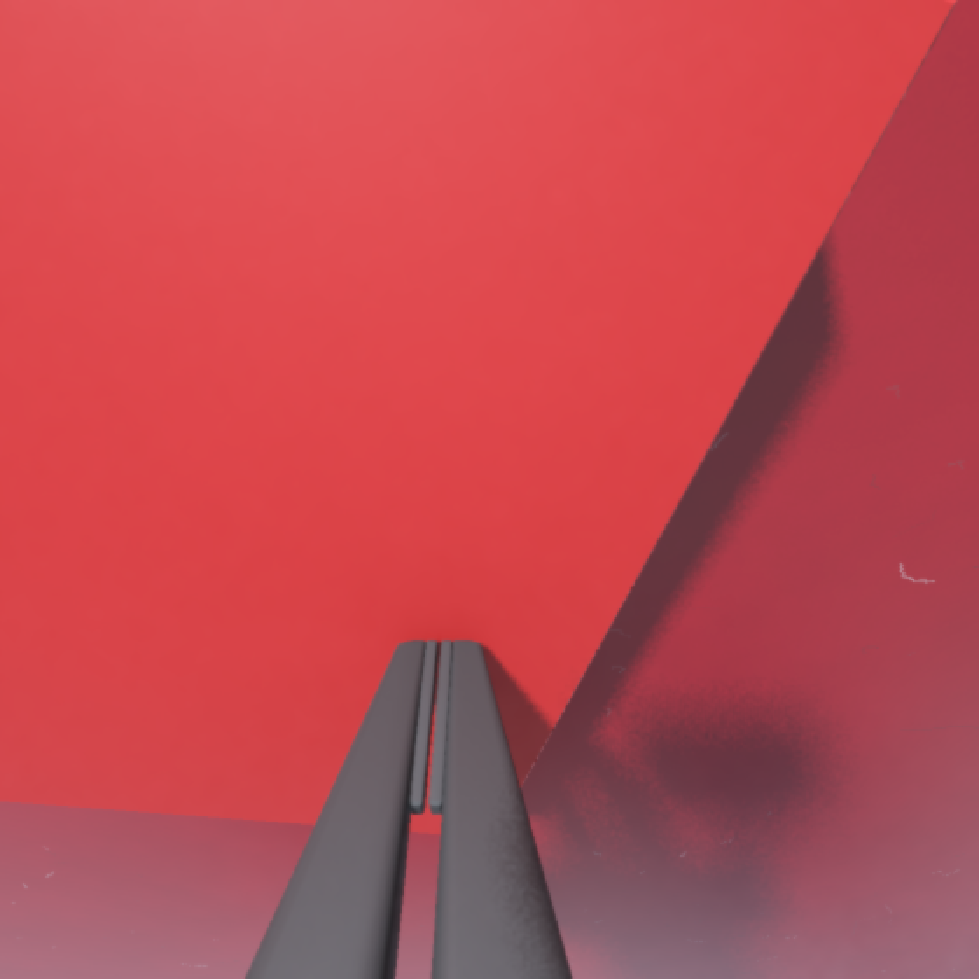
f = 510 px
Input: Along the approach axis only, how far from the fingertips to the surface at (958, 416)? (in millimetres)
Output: 34 millimetres
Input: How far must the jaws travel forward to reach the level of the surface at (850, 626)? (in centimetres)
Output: 3.2 centimetres
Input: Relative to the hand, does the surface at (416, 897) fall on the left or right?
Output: Left
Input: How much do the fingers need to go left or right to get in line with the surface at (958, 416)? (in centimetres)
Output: Right by 11.2 centimetres
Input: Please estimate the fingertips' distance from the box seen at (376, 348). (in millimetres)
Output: 60 millimetres
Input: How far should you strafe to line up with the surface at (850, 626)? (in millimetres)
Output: Right by 116 millimetres
